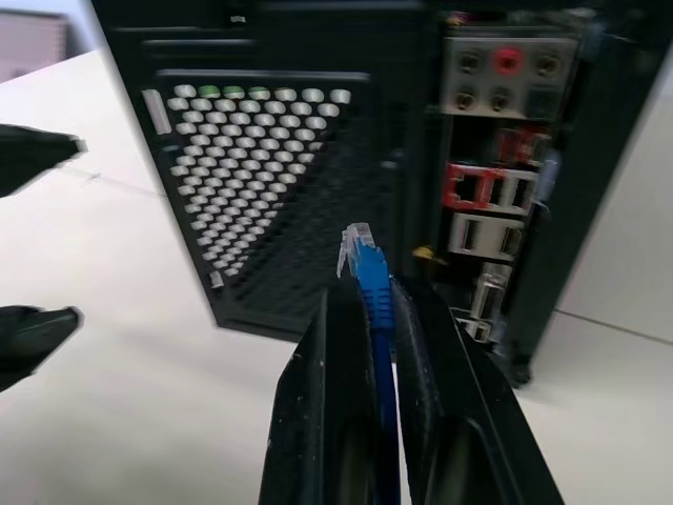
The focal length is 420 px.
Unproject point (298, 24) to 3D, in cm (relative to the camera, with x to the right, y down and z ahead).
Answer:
(-1.1, -7.4, 13.4)

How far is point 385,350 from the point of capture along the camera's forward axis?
82mm

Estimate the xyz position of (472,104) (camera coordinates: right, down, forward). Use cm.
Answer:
(4.7, -5.0, 13.9)

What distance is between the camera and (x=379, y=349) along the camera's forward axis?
3.24 inches

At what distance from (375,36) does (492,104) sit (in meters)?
0.04

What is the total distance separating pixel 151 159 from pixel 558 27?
0.540 ft

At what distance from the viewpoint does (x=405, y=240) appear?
18.3 centimetres

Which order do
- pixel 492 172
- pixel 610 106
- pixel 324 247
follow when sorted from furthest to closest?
pixel 324 247, pixel 492 172, pixel 610 106

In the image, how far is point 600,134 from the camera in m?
0.13

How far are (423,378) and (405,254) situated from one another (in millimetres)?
127

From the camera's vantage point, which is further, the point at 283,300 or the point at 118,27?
the point at 283,300

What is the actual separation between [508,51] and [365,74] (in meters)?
0.04

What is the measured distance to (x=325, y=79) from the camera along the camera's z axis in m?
0.14

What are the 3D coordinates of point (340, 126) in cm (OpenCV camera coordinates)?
(0.3, -4.7, 15.5)

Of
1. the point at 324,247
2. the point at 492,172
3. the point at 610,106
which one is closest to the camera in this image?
the point at 610,106

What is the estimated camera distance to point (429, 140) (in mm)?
151

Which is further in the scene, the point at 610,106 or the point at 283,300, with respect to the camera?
the point at 283,300

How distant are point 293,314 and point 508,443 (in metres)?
0.19

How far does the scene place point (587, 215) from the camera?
0.15 metres

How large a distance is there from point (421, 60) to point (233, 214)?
10.8 cm

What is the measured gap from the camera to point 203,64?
15.3 cm

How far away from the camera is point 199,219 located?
0.674 feet

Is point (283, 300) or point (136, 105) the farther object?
point (283, 300)
